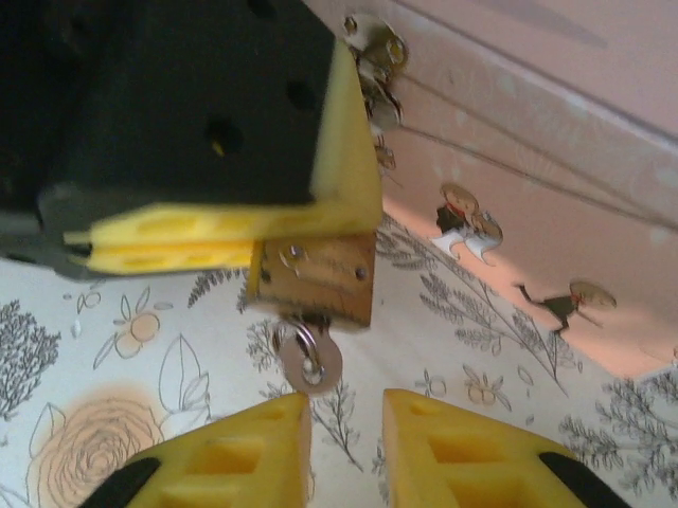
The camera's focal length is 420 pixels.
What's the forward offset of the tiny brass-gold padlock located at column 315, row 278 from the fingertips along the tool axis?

0.9 cm

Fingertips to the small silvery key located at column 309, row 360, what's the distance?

1.5 cm

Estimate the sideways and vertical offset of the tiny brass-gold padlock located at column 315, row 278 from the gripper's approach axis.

left 0.7 cm; up 2.9 cm

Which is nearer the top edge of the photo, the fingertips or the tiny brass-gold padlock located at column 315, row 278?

the tiny brass-gold padlock located at column 315, row 278

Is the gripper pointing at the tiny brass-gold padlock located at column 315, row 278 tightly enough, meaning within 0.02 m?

nope

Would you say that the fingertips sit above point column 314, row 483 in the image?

yep

